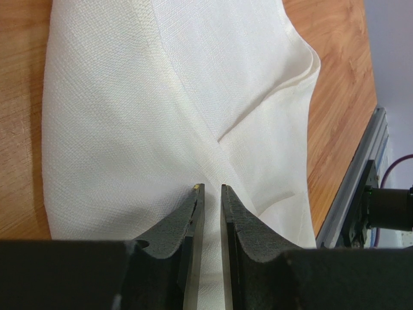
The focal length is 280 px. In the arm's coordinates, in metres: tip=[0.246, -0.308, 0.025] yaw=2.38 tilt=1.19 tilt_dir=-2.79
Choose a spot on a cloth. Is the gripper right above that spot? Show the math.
Cloth: at (212, 187)
Where the gripper would land: (190, 193)
Offset right in the image ≈ 0.017 m
Offset up in the image ≈ 0.004 m
Image right, in the arm's axes = (cos(yaw), sin(yaw)) = (cos(2.38), sin(2.38)) = (-0.724, 0.690)
Image up, in the arm's axes = (-sin(yaw), cos(yaw)) = (-0.690, -0.724)
Move = offset right × image right + offset up × image up = 0.017 × (-0.724, 0.690) + 0.004 × (-0.690, -0.724) = (-0.015, 0.009) m
Goal = tip + move = (0.246, -0.308) + (-0.015, 0.009) = (0.231, -0.299) m
Length of the move = √((-0.015)² + 0.009²) = 0.017 m
Lined up (within 0.02 m)? 0.017 < 0.02, so yes
